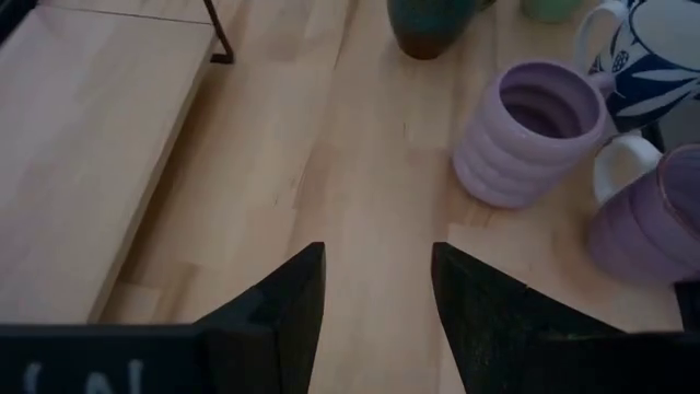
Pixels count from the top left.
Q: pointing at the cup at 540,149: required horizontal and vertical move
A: 4.8 inches to the right and 0.2 inches up
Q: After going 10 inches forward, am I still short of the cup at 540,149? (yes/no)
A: no
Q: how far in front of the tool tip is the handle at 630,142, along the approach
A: 6.8 inches
